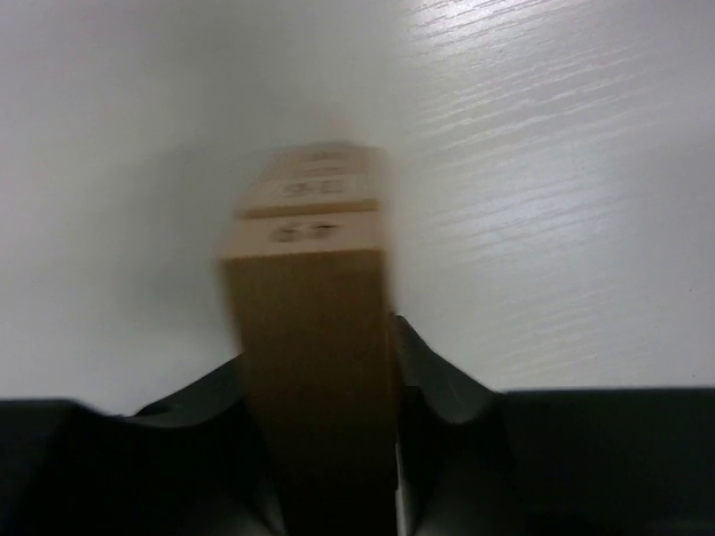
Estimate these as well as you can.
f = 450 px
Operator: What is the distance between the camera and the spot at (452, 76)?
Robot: Approximately 11.6cm.
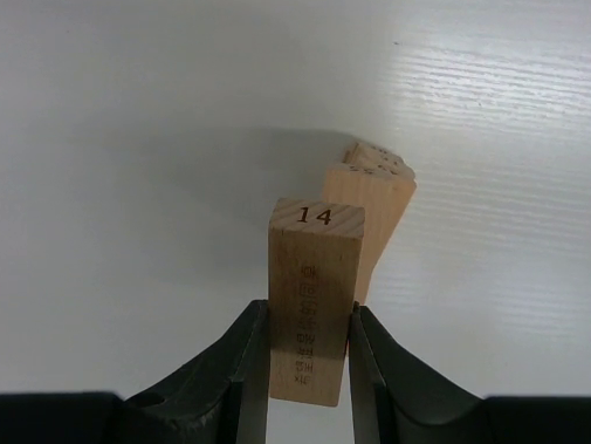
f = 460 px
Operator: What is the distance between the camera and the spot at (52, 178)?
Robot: Approximately 27.4cm.
